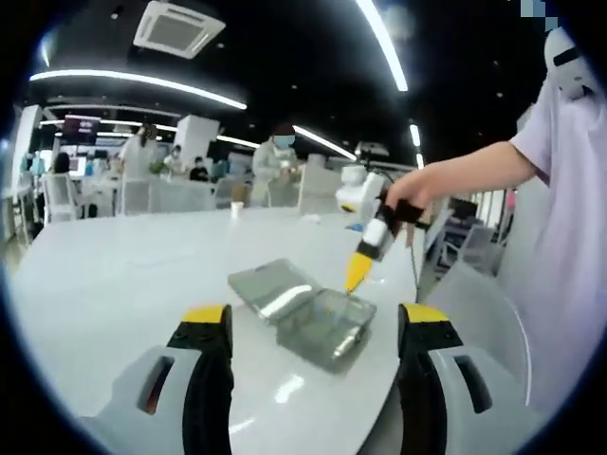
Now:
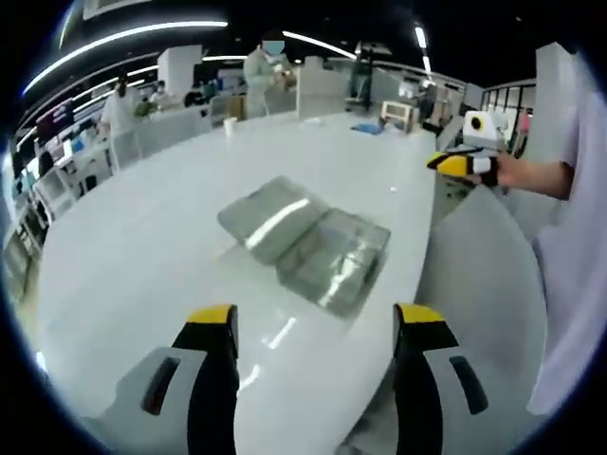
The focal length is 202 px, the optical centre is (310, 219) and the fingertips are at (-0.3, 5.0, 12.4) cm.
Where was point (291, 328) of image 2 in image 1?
[287, 379]
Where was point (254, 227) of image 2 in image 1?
[259, 292]
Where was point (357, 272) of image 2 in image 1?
[348, 337]
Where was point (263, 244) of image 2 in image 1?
[266, 307]
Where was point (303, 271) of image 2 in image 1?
[300, 335]
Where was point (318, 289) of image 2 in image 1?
[312, 350]
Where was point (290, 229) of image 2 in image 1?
[291, 299]
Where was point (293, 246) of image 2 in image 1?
[292, 313]
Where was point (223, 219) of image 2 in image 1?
[232, 281]
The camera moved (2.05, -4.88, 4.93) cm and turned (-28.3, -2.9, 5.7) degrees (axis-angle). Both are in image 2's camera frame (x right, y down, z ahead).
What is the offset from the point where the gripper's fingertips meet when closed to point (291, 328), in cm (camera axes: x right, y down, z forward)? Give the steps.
Same point in image 1: (287, 379)
Lens distortion: too large to triangulate
Depth by eye ≈ 23.4 cm
Right of the camera ≈ -2.5 cm
Down from the camera ≈ 14.1 cm
Offset = (right, down, depth) - fingertips = (-2.5, 14.1, 23.4) - (-0.3, 5.0, 12.4) = (-2.2, 9.1, 11.0) cm
Between the fingers? no
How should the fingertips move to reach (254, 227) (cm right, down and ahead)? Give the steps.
Same point in image 1: (259, 292)
Lens distortion: too large to triangulate
Depth by eye ≈ 30.3 cm
Right of the camera ≈ -8.7 cm
Down from the camera ≈ 1.1 cm
Offset = (right, down, depth) - fingertips = (-8.7, 1.1, 30.3) - (-0.3, 5.0, 12.4) = (-8.4, -3.9, 17.9) cm
Between the fingers? no
